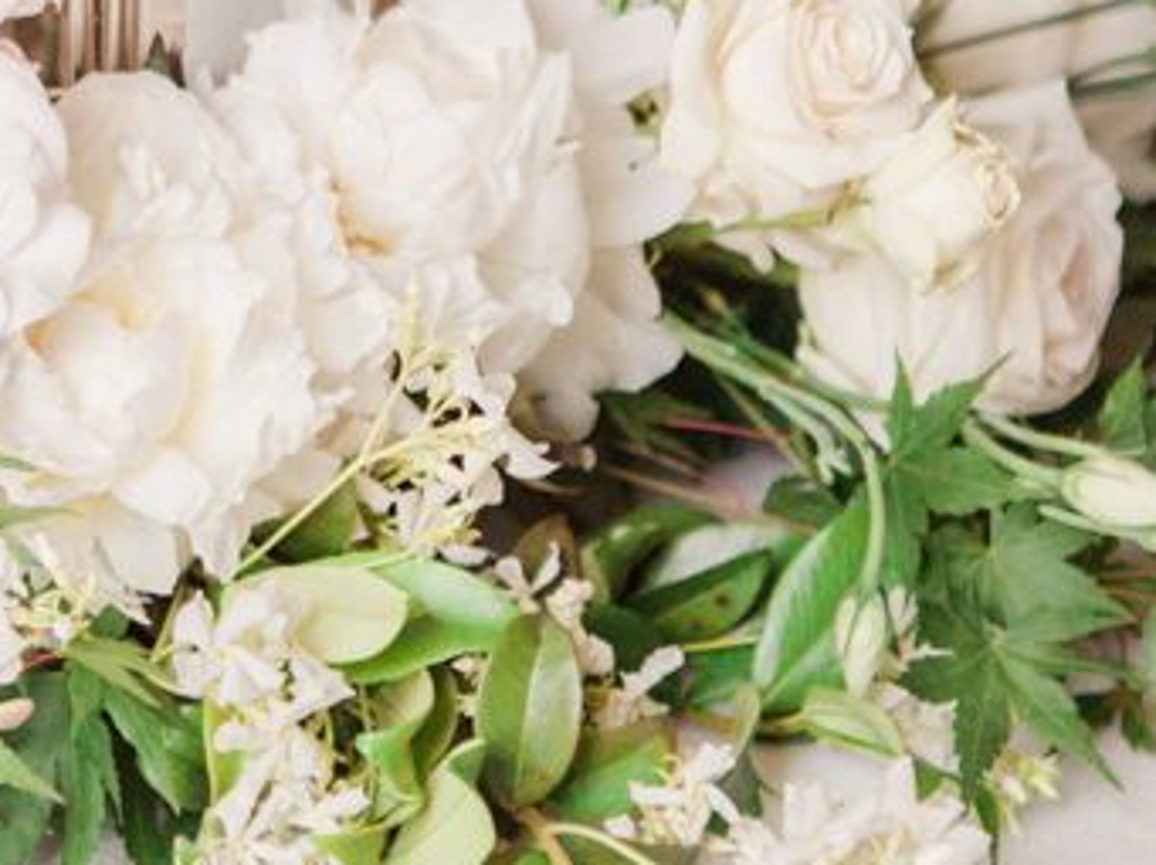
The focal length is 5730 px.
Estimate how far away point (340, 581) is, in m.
1.044
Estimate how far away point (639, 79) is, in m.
1.114
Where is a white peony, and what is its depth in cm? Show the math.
Position in the image: (164, 347)
Opposite edges: (150, 585), (177, 89)
Span in the image = √((177 - 150)² + (585 - 89)²) = 497 px
Actual span ≈ 8.9 cm
Depth = focal length · actual span / span in the image = 5730 · 8.9 / 497 = 102.6 cm
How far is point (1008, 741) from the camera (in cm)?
108.3
